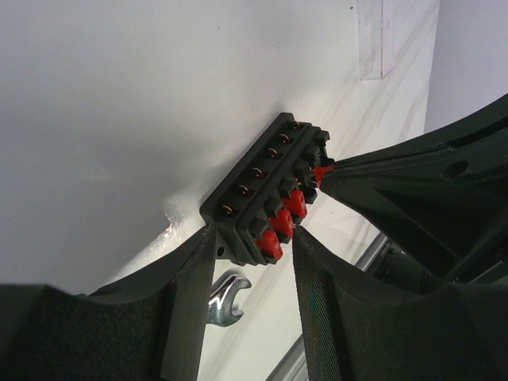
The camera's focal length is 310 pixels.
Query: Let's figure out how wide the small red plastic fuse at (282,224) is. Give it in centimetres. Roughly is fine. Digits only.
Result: 1
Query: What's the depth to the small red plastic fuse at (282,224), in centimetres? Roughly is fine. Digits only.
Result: 17
